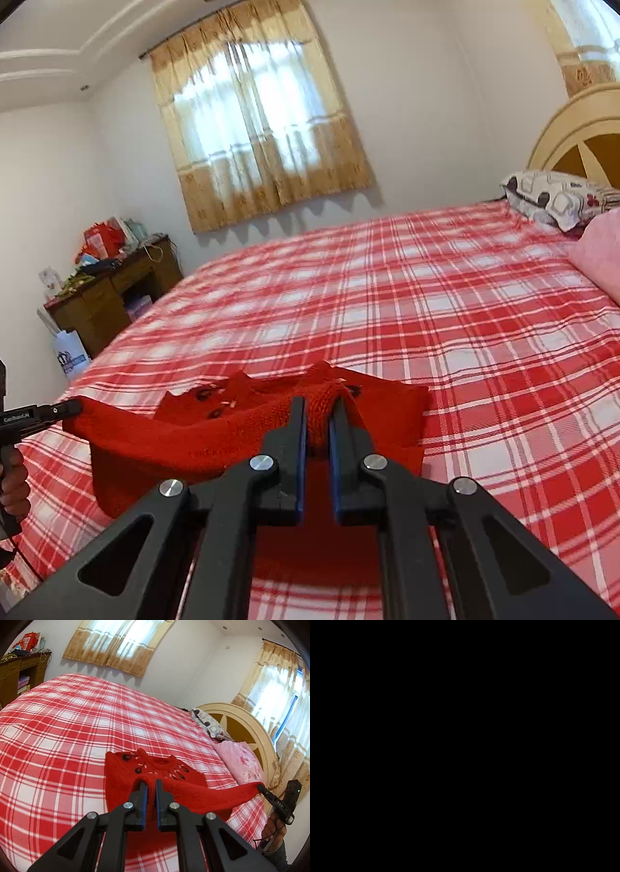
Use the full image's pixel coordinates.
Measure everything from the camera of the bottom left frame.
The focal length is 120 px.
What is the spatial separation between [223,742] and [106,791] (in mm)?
991

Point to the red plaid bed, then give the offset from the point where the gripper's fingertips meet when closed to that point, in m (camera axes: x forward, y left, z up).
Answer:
[58,740], offset (0.141, 0.276, 0.068)

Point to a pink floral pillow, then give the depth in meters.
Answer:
(240, 763), 0.711 meters

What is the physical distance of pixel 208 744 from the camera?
35.25 inches

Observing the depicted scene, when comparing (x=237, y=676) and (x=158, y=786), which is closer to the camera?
(x=158, y=786)

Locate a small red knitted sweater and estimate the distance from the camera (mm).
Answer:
[118, 775], 267 mm

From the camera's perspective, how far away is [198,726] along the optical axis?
1135 millimetres

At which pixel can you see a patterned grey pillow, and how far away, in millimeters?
(209,725), 1149 millimeters

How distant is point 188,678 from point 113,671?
4.661 ft

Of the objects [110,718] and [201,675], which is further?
[201,675]

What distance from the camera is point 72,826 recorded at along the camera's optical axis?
15.3 centimetres

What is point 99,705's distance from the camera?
0.540 m

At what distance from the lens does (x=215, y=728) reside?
1.092 meters

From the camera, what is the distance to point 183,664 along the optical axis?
1694mm

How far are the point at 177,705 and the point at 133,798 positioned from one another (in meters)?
2.486

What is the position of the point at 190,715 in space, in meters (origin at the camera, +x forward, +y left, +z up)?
(1.483, -0.533, 0.495)

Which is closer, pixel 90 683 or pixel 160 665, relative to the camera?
pixel 90 683

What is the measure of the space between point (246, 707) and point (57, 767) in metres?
1.715

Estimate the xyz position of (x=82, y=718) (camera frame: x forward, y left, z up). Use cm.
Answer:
(39.9, 27.1, 13.3)

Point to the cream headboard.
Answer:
(252, 725)

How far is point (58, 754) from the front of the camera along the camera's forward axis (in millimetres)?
246

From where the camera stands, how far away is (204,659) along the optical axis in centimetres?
163.1
